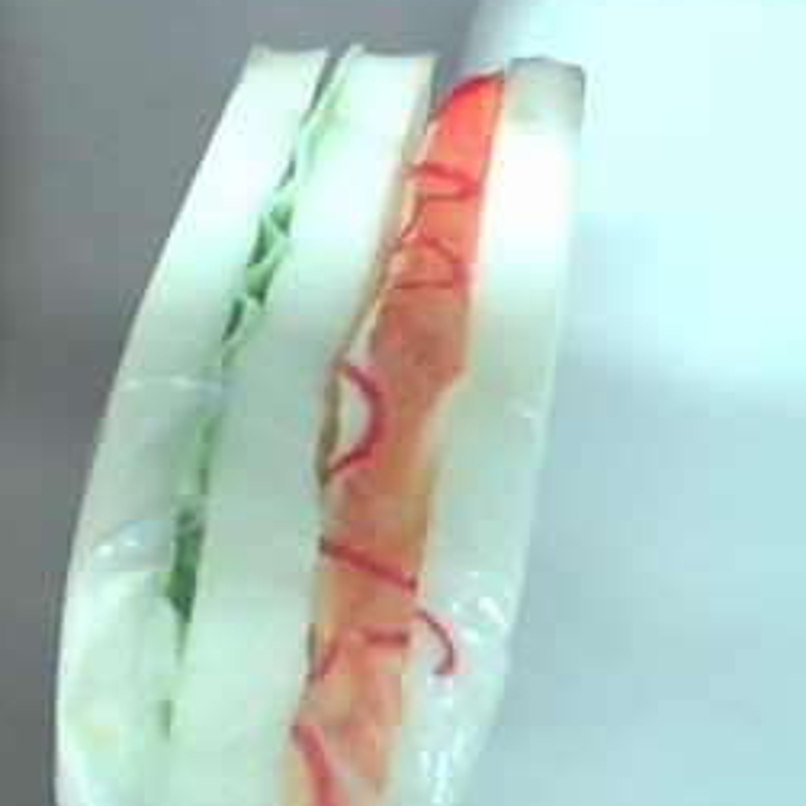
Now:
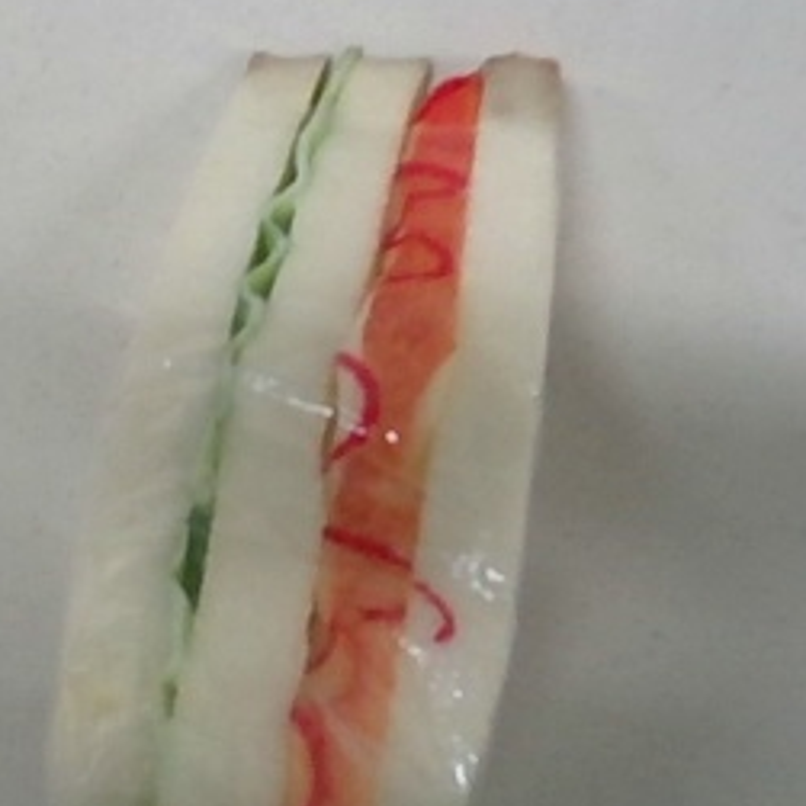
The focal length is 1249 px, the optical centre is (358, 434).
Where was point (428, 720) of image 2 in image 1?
moved
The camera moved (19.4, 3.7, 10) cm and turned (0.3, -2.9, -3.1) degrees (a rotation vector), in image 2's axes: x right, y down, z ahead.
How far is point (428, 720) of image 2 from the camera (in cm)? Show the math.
Match in image 1: it moved, so can't triangulate
Estimated depth ≈ 12.3 cm
